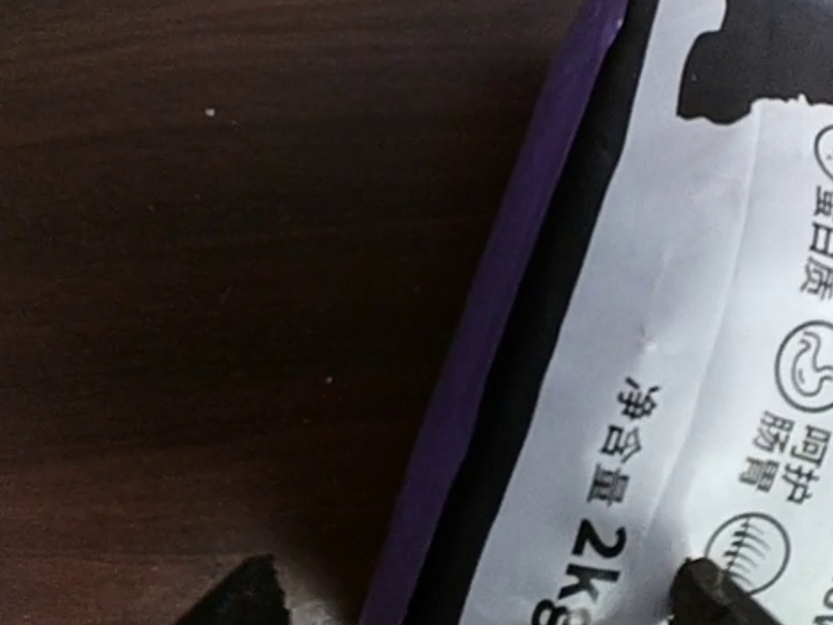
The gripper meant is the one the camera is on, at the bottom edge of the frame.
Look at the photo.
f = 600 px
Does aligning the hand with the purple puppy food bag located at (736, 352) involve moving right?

yes

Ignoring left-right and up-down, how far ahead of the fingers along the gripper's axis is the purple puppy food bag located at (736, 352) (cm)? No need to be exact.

2

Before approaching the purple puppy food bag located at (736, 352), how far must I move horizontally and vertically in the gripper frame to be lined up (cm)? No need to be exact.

right 4, up 4

